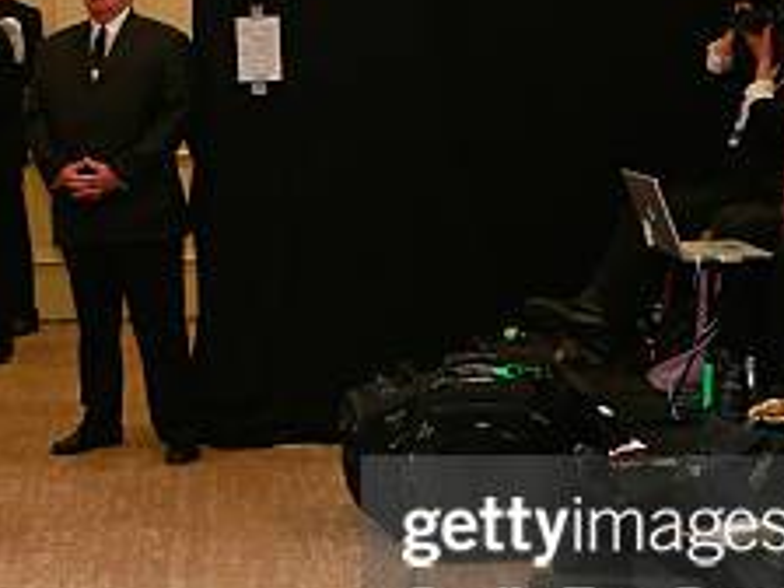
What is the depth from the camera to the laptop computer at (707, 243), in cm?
498.0
